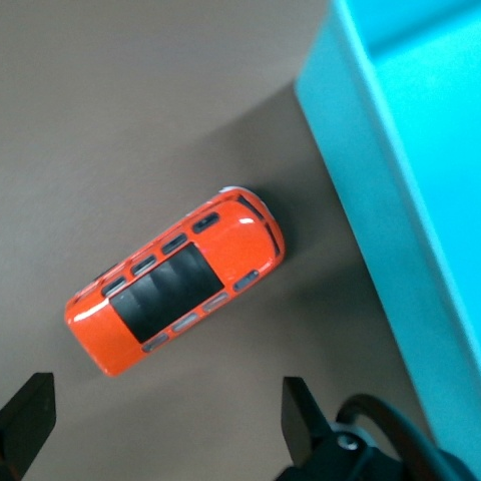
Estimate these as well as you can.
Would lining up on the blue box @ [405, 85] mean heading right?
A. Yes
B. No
A
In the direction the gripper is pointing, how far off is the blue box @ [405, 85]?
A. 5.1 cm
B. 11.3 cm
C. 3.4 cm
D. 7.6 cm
D
